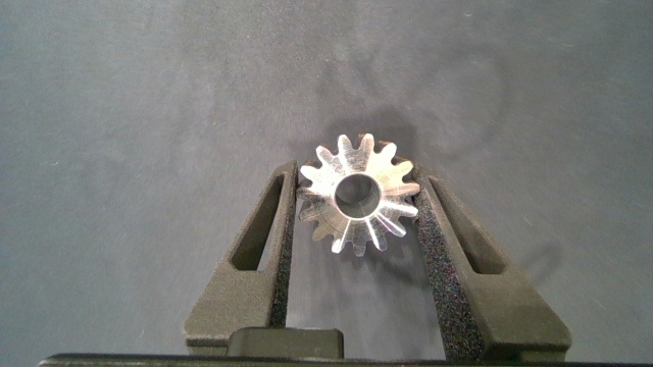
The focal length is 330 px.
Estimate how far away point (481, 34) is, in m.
0.150
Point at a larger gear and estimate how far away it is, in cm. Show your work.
Position in the image: (354, 217)
Endpoints: (353, 246), (364, 135)
Span in pixels = √((364 - 353)² + (246 - 135)²) = 112 px
Real span ≈ 4.2 cm
Depth = focal length × real span / span in pixels = 330 × 4.2 / 112 = 12.4 cm
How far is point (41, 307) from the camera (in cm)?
18.3
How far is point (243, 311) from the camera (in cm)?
6.7
